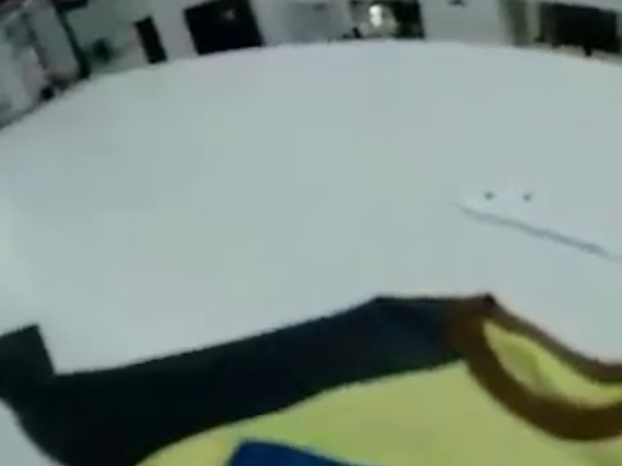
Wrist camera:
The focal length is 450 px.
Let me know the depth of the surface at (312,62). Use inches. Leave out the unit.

34.7

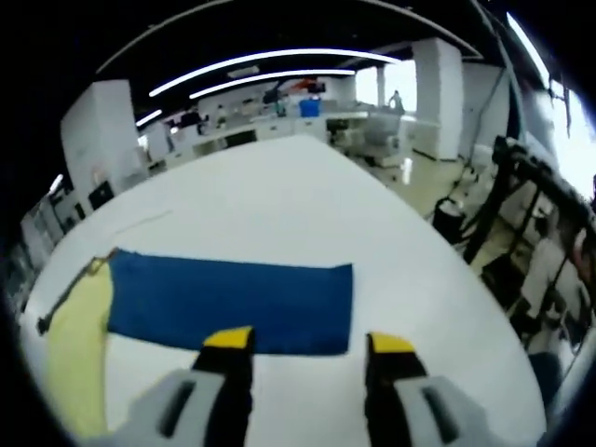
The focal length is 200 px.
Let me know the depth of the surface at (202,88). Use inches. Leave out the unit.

161.1

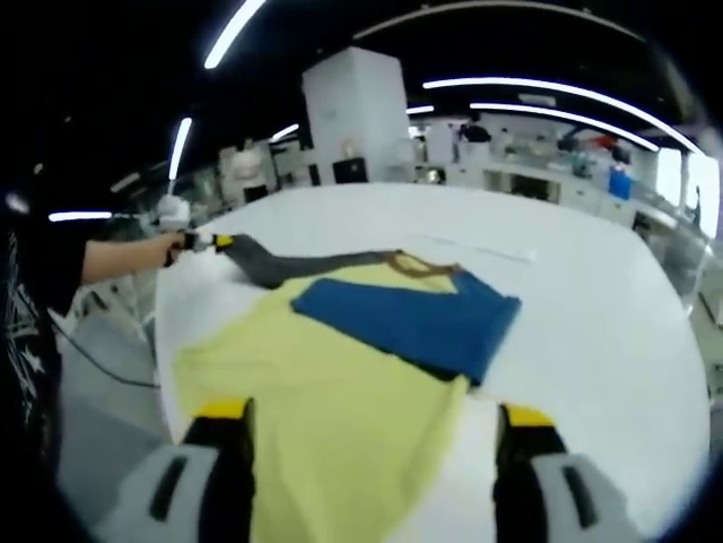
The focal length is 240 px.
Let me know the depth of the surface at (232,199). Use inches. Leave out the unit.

176.6

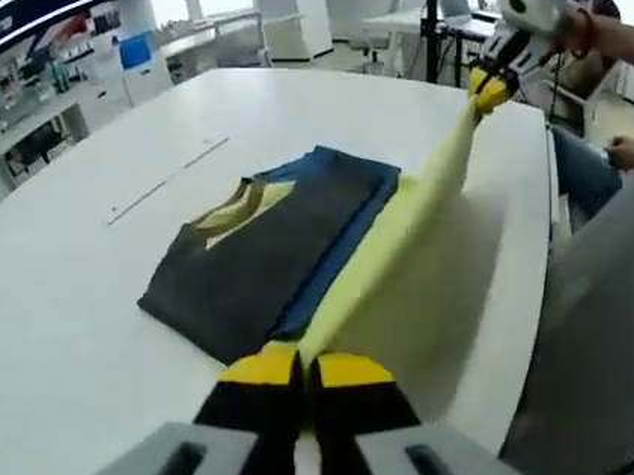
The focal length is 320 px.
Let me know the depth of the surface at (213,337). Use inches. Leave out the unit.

10.9

